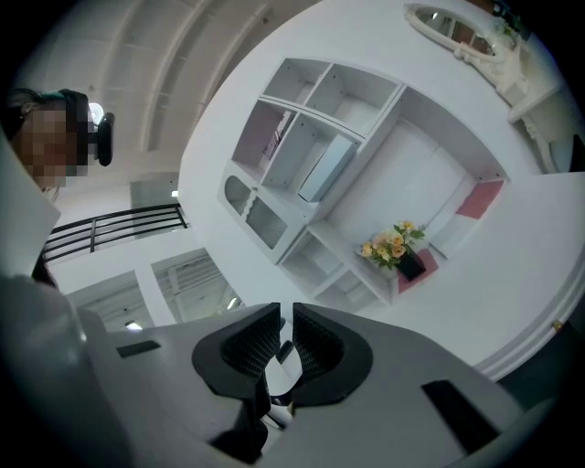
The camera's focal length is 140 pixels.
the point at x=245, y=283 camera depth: 146.1 centimeters
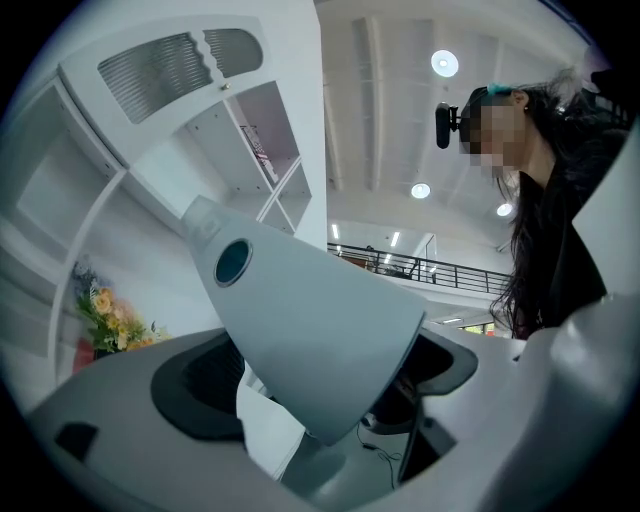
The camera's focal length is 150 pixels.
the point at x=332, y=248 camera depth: 548.1 centimeters
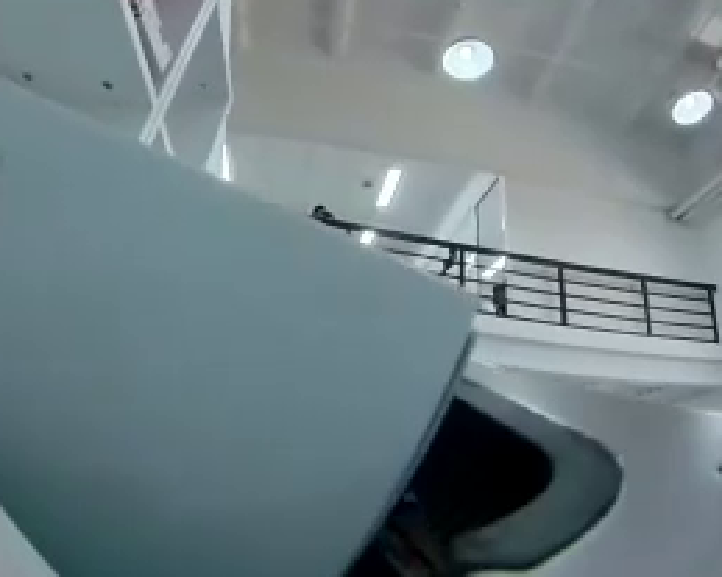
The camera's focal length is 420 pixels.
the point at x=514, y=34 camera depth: 499.9 centimeters
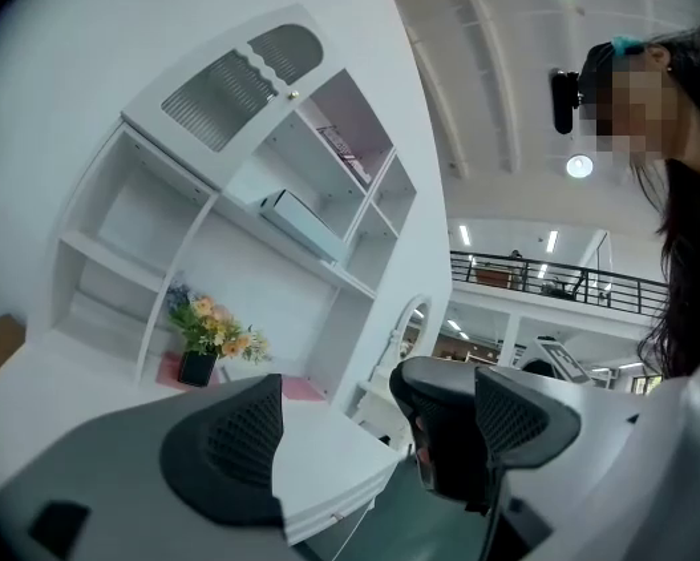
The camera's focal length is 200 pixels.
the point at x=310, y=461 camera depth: 43.8 centimeters
